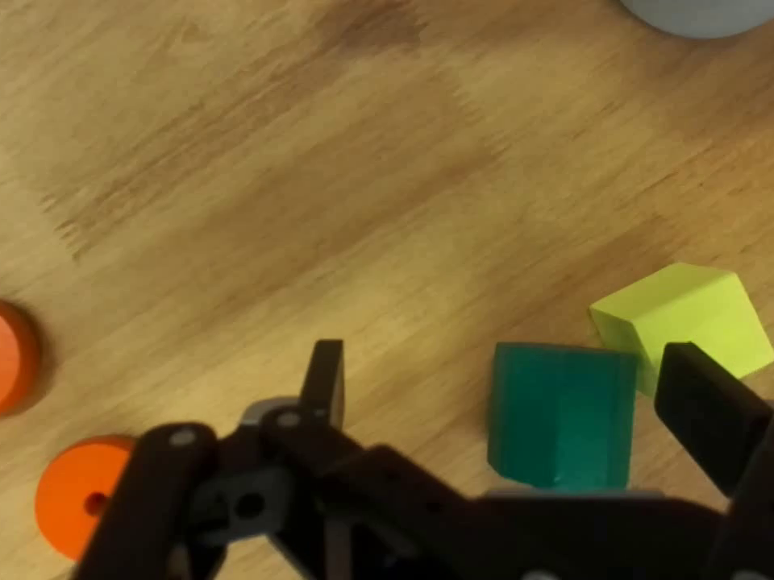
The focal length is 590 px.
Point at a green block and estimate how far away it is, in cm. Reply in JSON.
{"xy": [561, 409], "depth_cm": 16.1}
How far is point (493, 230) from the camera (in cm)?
19.3
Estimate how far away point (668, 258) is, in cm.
19.7
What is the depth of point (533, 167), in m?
0.194
